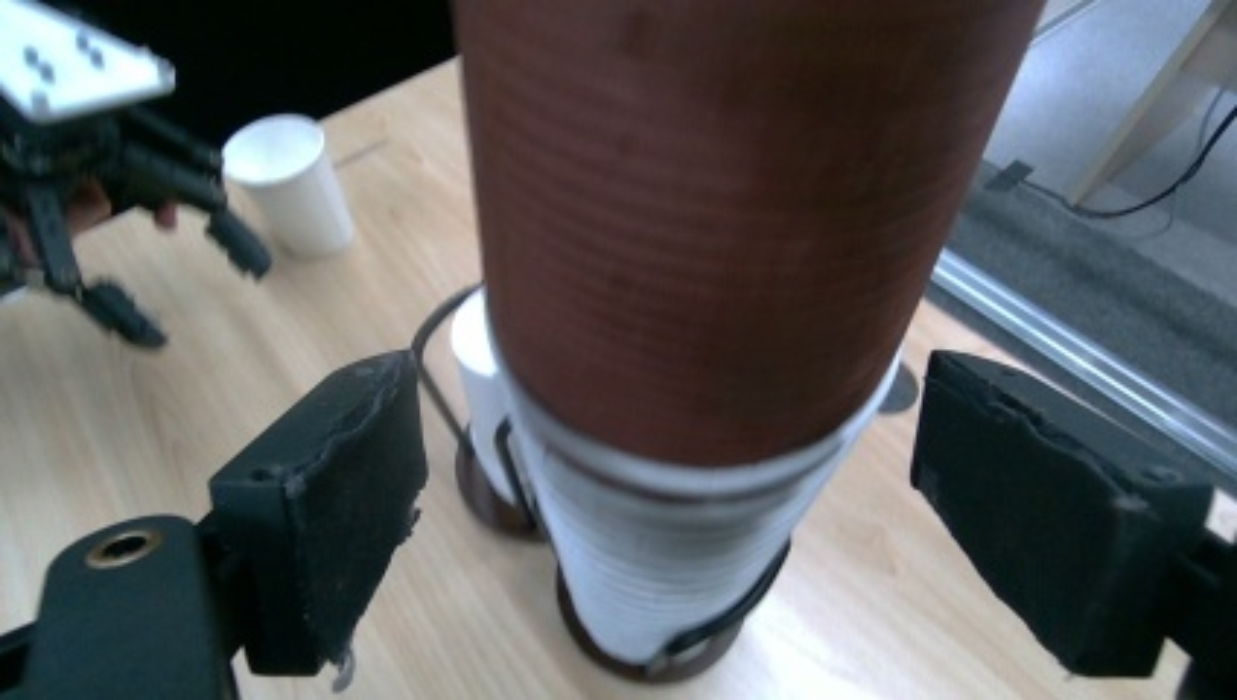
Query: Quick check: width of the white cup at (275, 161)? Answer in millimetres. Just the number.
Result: 65
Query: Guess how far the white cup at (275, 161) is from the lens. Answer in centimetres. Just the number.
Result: 49.4
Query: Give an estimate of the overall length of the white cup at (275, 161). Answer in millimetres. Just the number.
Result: 106
